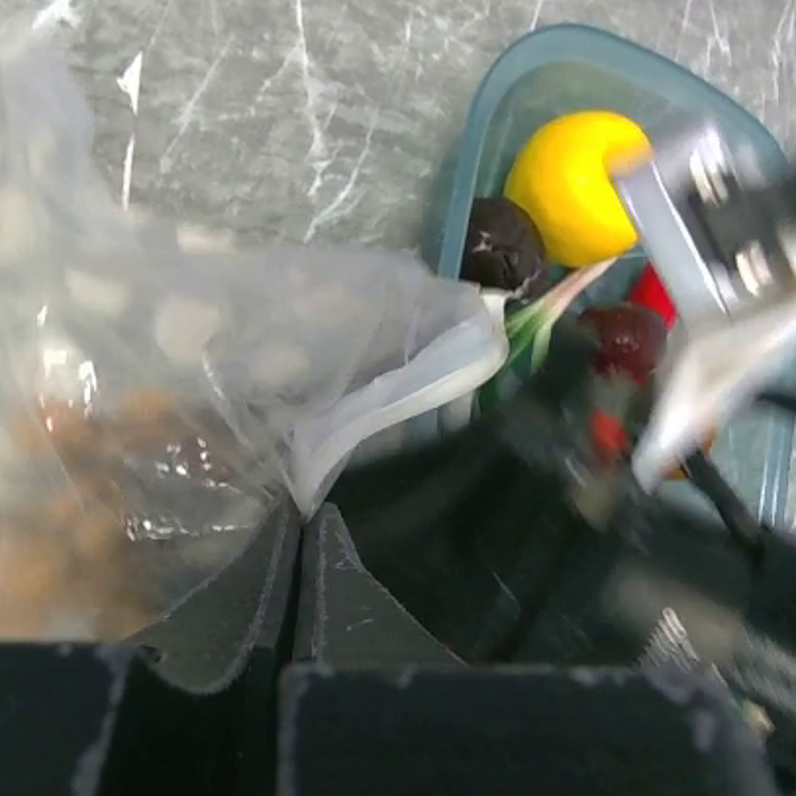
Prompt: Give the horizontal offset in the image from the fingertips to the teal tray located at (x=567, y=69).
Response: right by 0.114 meters

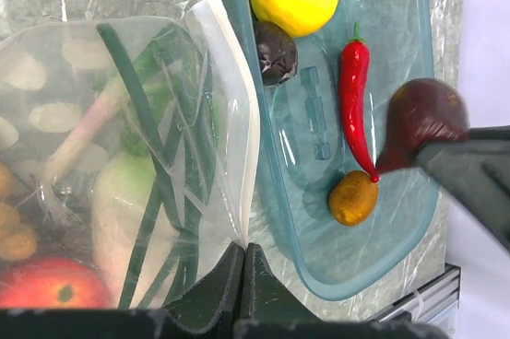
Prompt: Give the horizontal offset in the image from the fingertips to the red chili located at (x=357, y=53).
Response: right by 0.109 meters

